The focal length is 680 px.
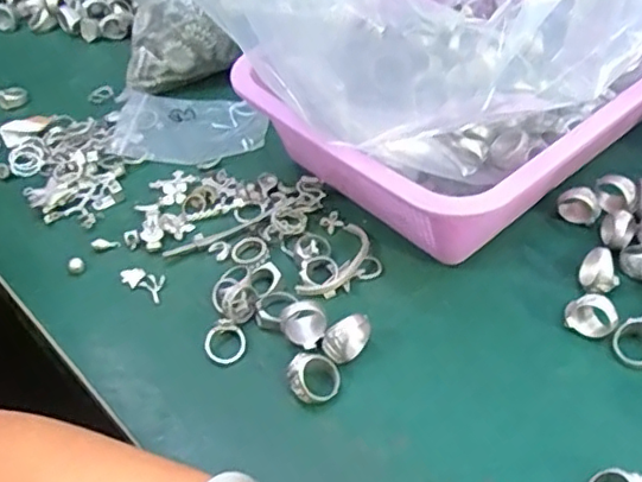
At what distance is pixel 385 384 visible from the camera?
0.368 m

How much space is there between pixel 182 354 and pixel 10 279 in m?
0.134

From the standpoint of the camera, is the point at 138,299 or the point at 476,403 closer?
the point at 476,403

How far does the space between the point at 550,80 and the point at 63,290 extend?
0.330m

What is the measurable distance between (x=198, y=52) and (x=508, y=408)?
1.223 ft

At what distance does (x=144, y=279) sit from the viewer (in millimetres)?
429

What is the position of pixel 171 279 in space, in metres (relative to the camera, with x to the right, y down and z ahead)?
(-0.095, 0.025, 0.433)

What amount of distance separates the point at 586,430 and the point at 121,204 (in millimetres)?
333

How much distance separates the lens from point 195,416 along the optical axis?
36.3 cm

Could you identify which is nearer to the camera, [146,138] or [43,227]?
[43,227]

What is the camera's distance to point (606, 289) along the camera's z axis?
384 mm

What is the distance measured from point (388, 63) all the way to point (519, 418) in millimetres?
222

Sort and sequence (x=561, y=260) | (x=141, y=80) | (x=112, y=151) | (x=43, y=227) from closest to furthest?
(x=561, y=260) → (x=43, y=227) → (x=112, y=151) → (x=141, y=80)

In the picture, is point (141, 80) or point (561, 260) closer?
point (561, 260)

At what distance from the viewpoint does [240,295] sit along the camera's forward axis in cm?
40.1

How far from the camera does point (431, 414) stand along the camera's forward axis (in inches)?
13.87

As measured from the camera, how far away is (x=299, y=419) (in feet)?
1.175

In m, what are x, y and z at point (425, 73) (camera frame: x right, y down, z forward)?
(0.064, -0.103, 0.413)

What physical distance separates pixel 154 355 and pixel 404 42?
0.824 ft

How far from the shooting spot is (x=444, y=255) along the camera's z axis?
409 mm

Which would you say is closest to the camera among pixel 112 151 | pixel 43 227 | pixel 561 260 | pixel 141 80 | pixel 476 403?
pixel 476 403

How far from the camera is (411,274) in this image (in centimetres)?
42.2

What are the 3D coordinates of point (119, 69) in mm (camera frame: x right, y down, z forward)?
(-179, -152, 603)
